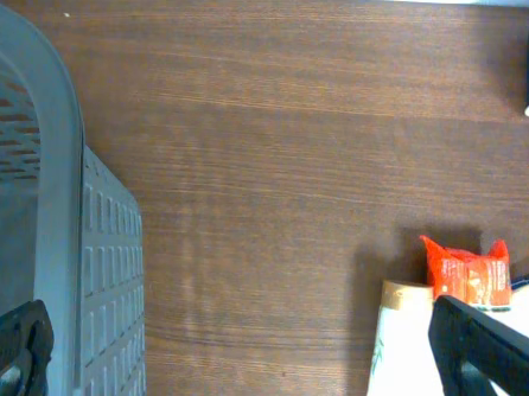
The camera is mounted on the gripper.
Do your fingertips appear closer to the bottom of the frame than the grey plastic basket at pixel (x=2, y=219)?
Yes.
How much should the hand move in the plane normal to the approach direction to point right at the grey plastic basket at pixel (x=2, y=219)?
27.1 cm to the left and 15.4 cm down.
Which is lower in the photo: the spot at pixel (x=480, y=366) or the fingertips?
The spot at pixel (x=480, y=366).
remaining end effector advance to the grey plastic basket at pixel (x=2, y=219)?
About 29.7 cm.
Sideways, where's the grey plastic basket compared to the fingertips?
27.1 cm to the left.
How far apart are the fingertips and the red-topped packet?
About 36.6 cm.
